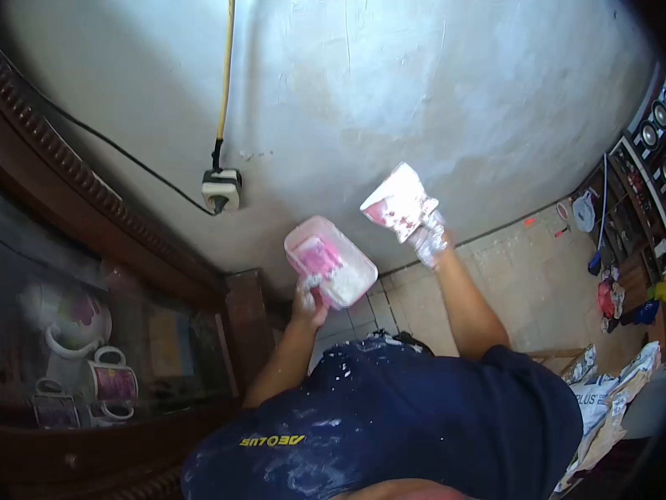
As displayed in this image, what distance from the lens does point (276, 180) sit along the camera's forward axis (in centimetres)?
52.1

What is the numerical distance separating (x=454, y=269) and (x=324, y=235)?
1.010 ft

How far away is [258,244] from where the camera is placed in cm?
76.0

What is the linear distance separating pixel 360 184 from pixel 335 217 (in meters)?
0.138

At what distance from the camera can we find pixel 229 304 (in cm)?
74.6

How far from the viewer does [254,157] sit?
1.442 feet

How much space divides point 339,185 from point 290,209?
13.9 cm

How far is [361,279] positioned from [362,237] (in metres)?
0.376

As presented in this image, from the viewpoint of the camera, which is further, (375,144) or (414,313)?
(414,313)

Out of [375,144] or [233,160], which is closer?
[233,160]

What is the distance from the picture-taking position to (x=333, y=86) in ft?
1.178

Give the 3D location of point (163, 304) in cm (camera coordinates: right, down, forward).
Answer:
(-34.6, 11.5, 43.4)

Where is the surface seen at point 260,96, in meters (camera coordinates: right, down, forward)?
(-0.109, -0.238, 0.334)

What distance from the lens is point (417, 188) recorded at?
1.522 feet

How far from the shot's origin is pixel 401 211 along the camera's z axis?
471 mm

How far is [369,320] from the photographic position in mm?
1394

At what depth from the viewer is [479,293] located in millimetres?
406

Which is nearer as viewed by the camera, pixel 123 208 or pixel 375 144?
pixel 123 208

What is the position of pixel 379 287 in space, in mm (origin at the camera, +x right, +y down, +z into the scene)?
(279, 226, 1515)

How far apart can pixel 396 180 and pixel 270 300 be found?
713 millimetres

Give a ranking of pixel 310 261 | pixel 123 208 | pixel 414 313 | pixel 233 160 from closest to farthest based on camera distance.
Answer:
pixel 123 208, pixel 233 160, pixel 310 261, pixel 414 313

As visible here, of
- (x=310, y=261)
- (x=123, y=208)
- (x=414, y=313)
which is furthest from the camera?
(x=414, y=313)

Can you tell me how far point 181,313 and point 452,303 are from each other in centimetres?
57.1
